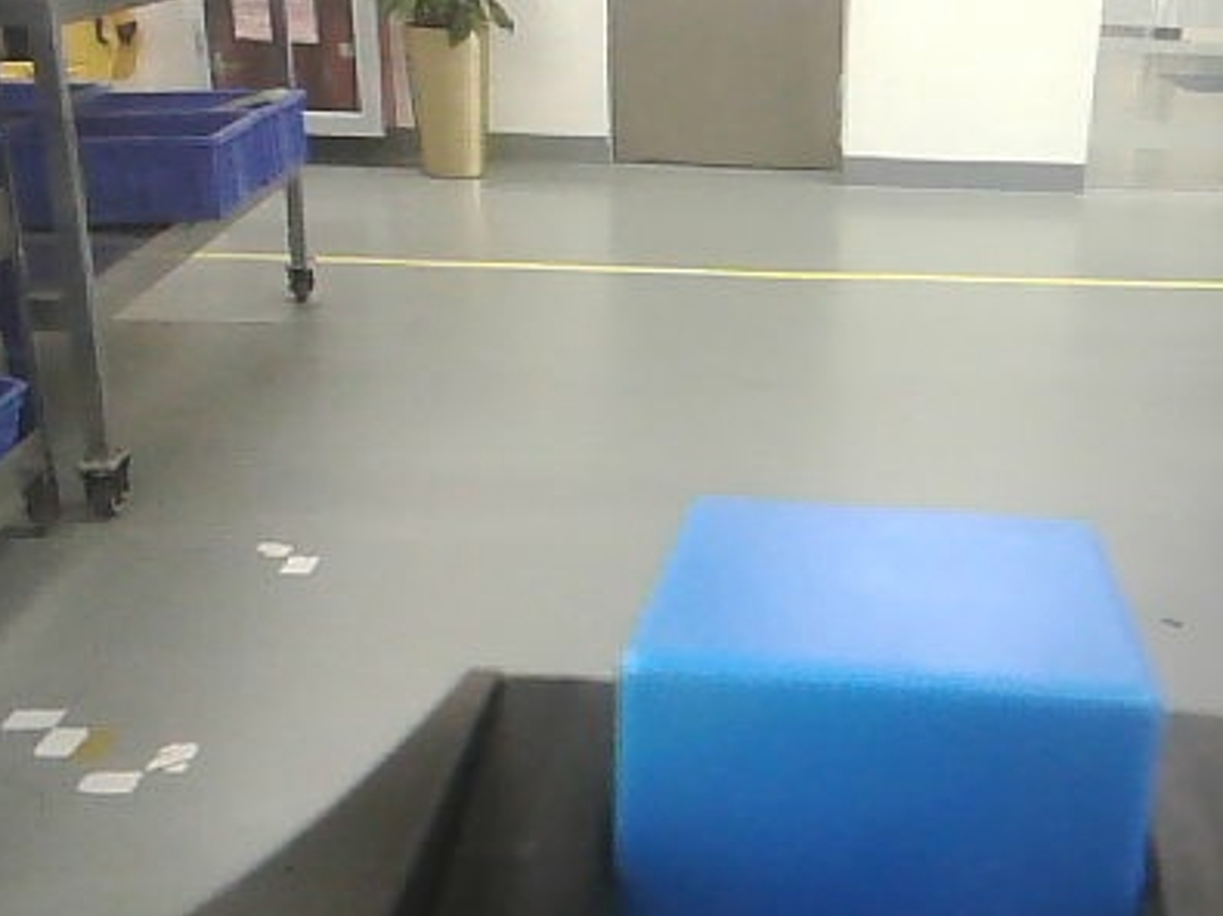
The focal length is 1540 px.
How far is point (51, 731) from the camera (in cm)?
205.3
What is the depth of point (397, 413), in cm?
321.1
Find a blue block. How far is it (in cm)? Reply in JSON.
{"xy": [893, 716], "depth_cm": 9.1}
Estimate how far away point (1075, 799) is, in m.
0.09
